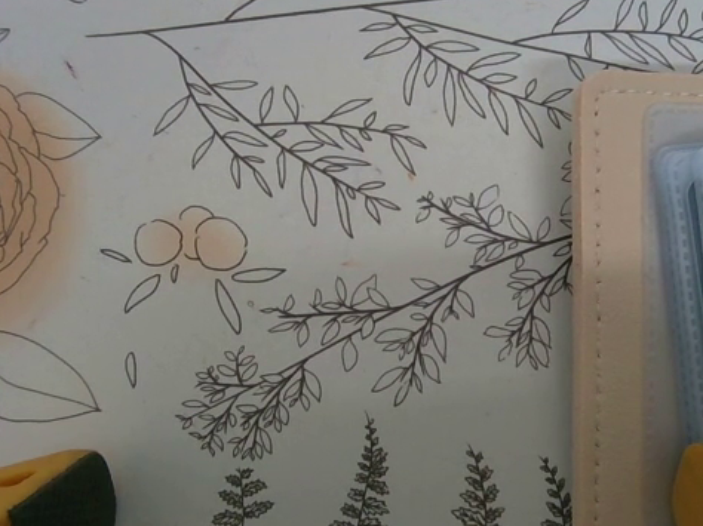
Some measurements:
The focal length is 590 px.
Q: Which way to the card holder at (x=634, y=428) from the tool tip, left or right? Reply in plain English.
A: Right!
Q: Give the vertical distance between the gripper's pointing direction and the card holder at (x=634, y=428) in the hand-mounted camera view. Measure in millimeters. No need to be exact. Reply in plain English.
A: Shift 3 mm up to line up.
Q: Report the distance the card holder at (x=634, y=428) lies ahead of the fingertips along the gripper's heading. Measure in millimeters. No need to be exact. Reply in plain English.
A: About 8 mm along the axis.
